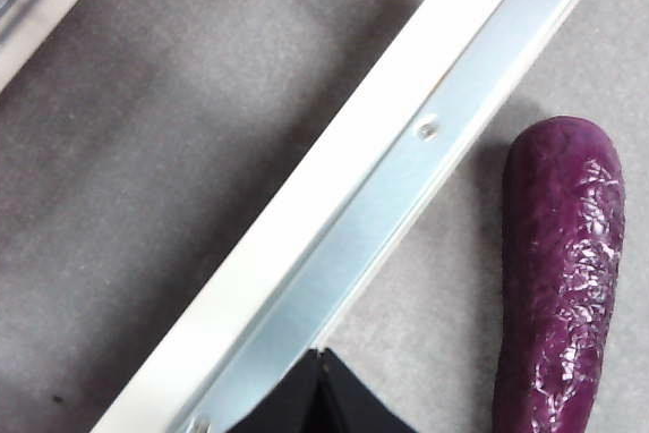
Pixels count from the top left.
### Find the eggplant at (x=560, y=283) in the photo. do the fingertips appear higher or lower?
The fingertips are lower in the photo.

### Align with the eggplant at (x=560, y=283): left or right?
Confirmed: right.

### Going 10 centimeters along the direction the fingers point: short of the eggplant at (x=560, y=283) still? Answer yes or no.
no

